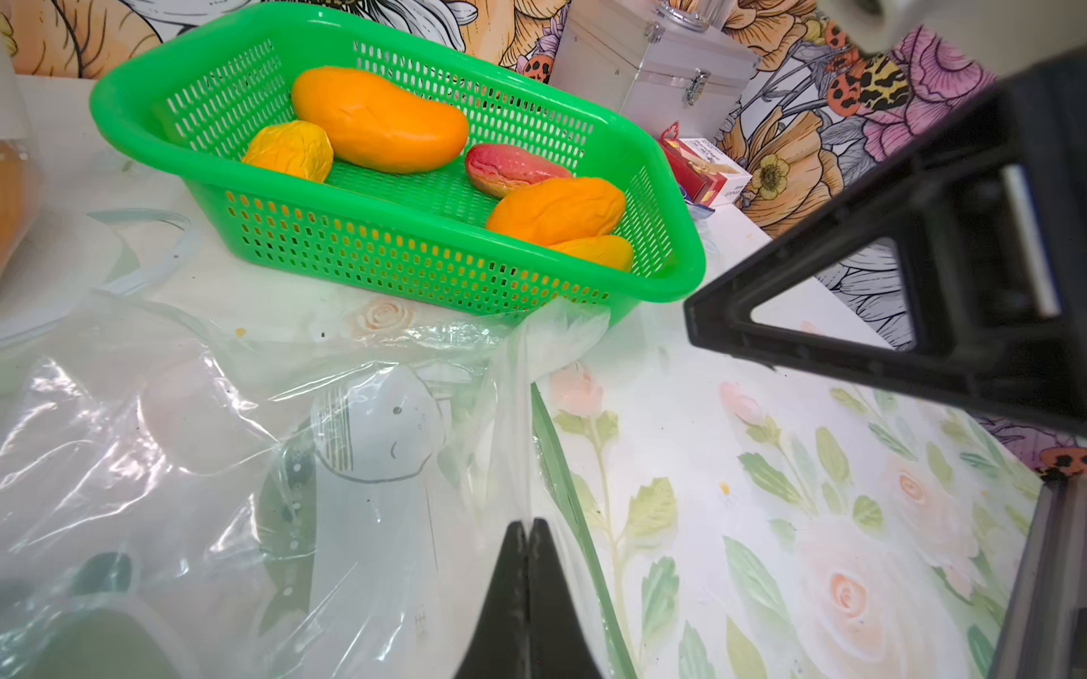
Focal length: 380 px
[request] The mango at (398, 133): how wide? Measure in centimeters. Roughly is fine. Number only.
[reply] 8
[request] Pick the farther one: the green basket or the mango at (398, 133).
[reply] mango
